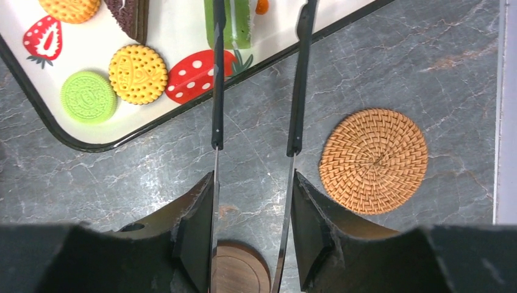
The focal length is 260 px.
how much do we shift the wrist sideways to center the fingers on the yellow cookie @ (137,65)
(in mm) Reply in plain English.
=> Laterally, the yellow cookie @ (137,65) lies away from the gripper tips by 98 millimetres left.
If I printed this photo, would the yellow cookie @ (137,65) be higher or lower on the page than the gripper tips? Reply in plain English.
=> In the photo, the yellow cookie @ (137,65) appears higher than the gripper tips.
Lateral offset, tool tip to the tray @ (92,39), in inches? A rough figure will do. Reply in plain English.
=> The off-center distance of the tray @ (92,39) from the gripper centerline is 5 inches left.
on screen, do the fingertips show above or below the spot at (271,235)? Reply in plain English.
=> In the image, the fingertips are above the spot at (271,235).
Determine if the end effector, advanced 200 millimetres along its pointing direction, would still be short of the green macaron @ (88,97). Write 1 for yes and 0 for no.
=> 0
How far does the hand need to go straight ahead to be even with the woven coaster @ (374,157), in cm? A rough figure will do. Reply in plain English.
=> To be level with the woven coaster @ (374,157), the gripper must still advance 6 centimetres.
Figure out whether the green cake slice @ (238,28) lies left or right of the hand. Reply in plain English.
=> In the photo, the green cake slice @ (238,28) is found to the left of the gripper.
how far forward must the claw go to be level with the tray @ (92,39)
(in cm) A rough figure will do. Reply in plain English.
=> The axial distance from the jaws to the tray @ (92,39) is 13 centimetres.
